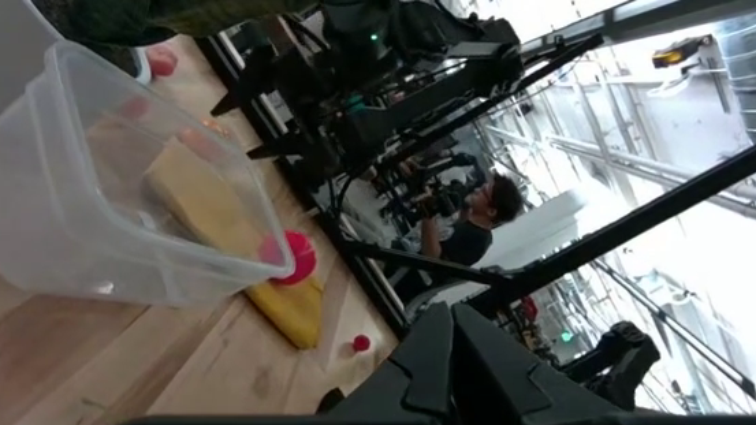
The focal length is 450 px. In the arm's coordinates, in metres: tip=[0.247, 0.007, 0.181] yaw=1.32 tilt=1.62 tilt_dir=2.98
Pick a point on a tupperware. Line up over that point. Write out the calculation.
Tupperware: pixel (101, 205)
Spot straight below the gripper: below the image
Offset right in the image ≈ -0.091 m
Offset up in the image ≈ 0.089 m
Image right, in the arm's axes = (cos(yaw), sin(yaw)) = (cos(1.32), sin(1.32)) = (0.248, 0.969)
Image up, in the arm's axes = (-sin(yaw), cos(yaw)) = (-0.969, 0.248)
Move = offset right * image right + offset up * image up = -0.091 * (0.248, 0.969) + 0.089 * (-0.969, 0.248) = (-0.109, -0.066) m
New position = tip + move = (0.247, 0.007) + (-0.109, -0.066) = (0.138, -0.059) m
Length of the move = sqrt((-0.109)^2 + (-0.066)^2) = 0.127 m
Lined up to begin with (within 0.02 m)? 0.127 >= 0.02, so no
